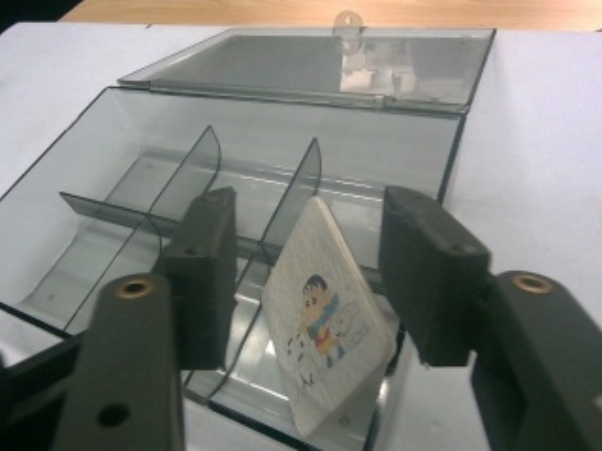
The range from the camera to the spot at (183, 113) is 8.3 inches.
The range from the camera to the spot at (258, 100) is 7.3 inches.
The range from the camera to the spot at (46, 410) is 2.3 inches.
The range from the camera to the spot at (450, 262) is 3.0 inches.
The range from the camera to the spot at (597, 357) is 2.3 inches.
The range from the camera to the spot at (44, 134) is 11.3 inches.
